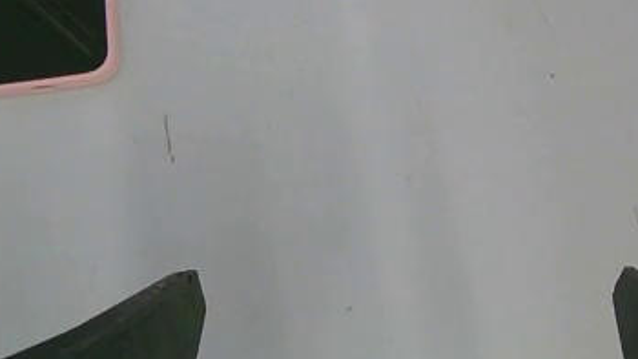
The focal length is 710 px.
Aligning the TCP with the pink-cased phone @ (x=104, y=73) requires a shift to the left.
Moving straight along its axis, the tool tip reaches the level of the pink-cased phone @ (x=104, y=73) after 0.191 m.
